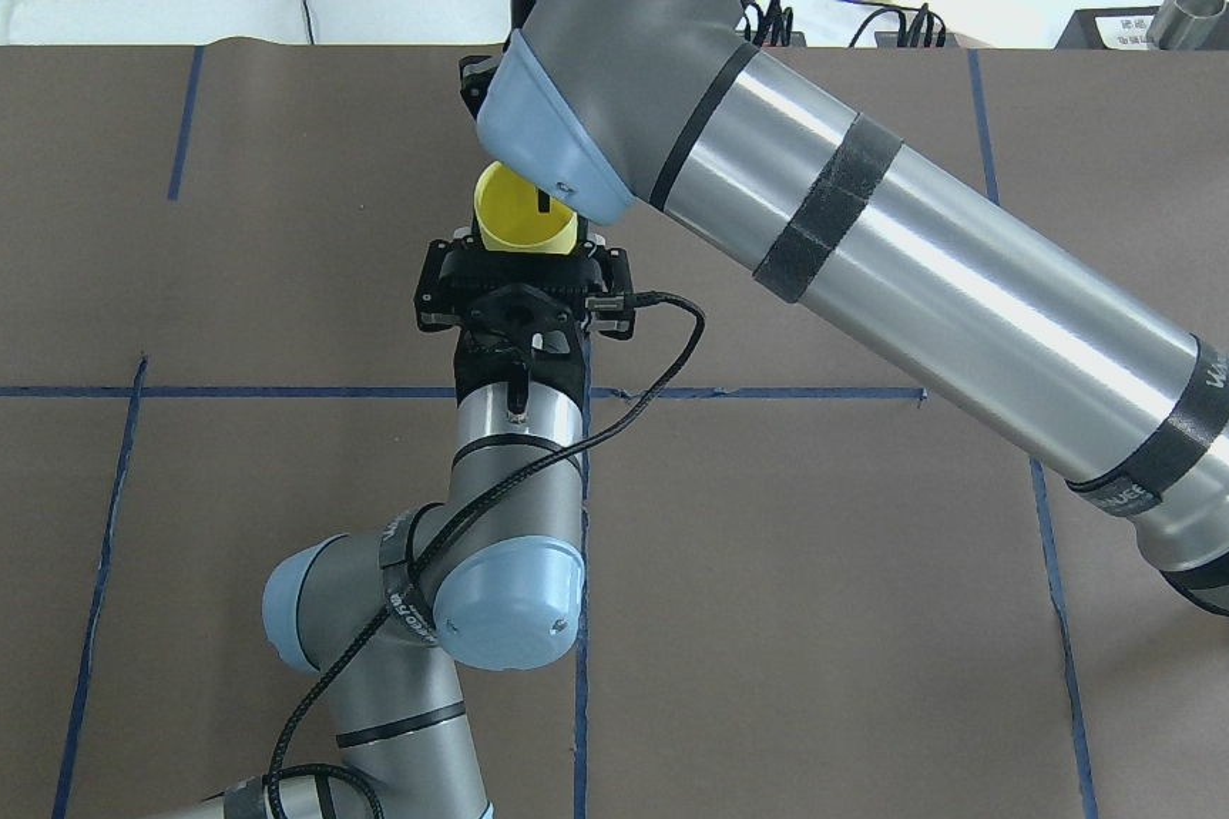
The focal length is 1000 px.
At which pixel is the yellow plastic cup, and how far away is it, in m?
(507, 214), 0.636 m
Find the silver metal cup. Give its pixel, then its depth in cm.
(1177, 24), 107.6 cm
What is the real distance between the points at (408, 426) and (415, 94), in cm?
37.4
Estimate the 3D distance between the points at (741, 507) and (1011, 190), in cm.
43.6
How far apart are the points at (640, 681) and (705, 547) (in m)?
0.129
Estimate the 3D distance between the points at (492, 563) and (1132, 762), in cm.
58.1
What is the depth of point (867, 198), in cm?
38.6
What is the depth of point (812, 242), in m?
0.394
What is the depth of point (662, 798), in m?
0.770
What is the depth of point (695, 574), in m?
0.836
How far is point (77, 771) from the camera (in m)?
0.776
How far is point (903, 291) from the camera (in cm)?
39.4
